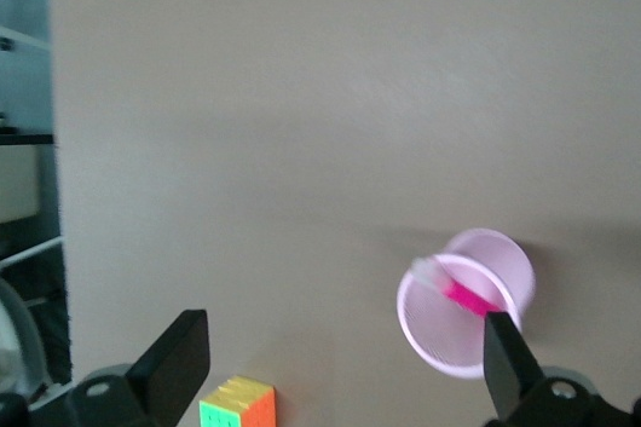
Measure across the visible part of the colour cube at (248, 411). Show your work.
Actual size ≈ 8.6 cm
Endpoints: (200, 411), (276, 411)
Size in the image = 276 - 200 = 76 px
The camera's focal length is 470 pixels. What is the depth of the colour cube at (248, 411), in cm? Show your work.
Distance = focal length × actual size / size in the image = 470 × 8.6 / 76 = 53.2 cm
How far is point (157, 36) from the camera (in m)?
0.581
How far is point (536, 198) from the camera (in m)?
0.399
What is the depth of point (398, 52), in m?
0.442
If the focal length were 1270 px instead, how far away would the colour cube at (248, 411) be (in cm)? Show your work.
Distance = focal length × actual size / size in the image = 1270 × 8.6 / 76 = 143.7 cm
